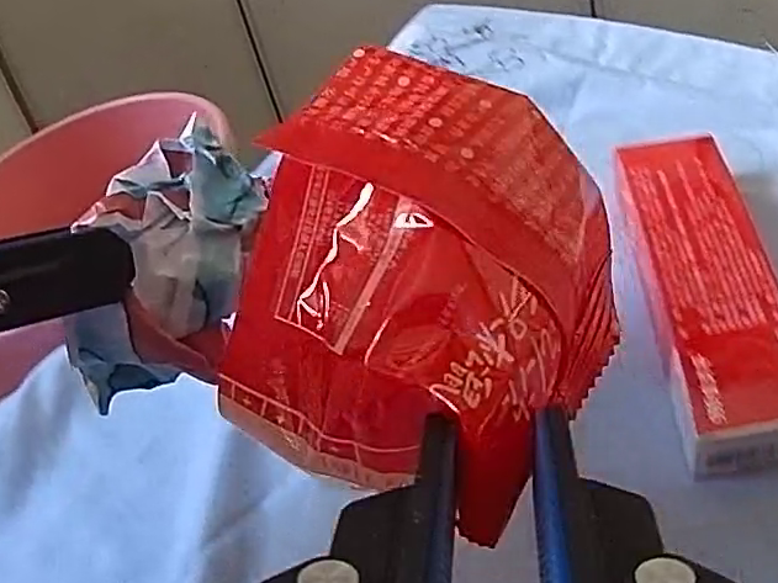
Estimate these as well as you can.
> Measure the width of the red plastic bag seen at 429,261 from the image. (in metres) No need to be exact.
0.08m
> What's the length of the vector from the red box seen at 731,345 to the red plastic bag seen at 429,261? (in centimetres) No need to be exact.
It's about 12cm.
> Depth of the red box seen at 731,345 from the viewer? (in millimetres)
It's about 222mm away.
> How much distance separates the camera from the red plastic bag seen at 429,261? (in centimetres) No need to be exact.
Estimated at 13cm.
